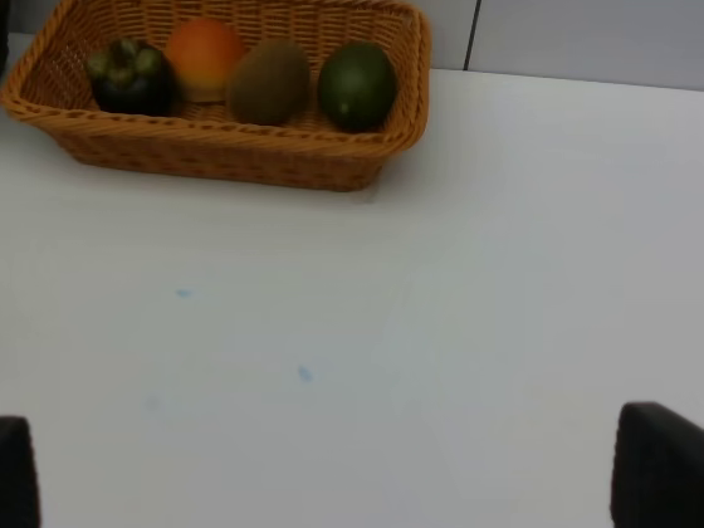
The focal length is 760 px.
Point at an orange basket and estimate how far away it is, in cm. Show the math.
Position in the image: (213, 159)
Opposite edges: (14, 67), (427, 100)
Size in pixels = sqrt((427 - 14)**2 + (100 - 67)**2) = 414 px
True size ~ 29.7 cm
Depth = focal length * true size / size in pixels = 760 * 29.7 / 414 = 54.5 cm
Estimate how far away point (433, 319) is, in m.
0.495
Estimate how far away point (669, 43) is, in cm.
64.7
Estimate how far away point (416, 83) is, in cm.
56.3
